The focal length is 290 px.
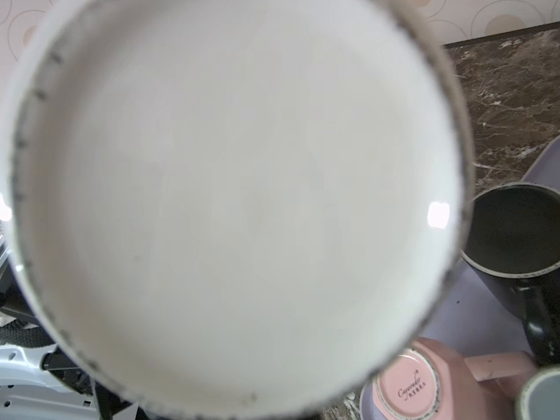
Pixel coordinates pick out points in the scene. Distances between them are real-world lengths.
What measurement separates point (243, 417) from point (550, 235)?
0.858ft

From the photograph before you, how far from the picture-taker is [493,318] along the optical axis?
1.015ft

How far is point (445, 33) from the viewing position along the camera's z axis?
56.4 centimetres

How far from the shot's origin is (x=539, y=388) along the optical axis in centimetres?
19.1

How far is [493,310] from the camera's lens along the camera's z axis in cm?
31.2

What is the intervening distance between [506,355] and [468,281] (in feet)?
0.367

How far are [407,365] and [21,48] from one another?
2.360ft

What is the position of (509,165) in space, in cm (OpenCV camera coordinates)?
(27.3, -5.2, 37.4)

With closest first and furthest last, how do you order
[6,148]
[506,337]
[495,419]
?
[6,148] < [495,419] < [506,337]

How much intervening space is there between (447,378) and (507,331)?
0.126 metres

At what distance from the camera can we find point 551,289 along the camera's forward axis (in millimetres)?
229

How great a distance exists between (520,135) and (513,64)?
0.126 m

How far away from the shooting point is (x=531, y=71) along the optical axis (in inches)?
16.24

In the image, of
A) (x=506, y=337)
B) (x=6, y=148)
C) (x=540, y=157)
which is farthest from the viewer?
(x=540, y=157)

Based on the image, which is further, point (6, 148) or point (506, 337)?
point (506, 337)

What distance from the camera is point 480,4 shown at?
1.596 ft

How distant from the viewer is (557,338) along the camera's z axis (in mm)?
219

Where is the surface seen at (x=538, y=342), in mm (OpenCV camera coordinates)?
(178, 85, 222)

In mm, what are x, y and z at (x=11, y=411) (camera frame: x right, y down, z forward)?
(-291, 204, 297)

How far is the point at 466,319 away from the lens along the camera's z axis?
325 millimetres

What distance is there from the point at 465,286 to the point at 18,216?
39.1 centimetres

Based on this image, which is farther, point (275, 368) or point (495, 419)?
point (495, 419)

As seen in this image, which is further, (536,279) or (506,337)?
(506,337)
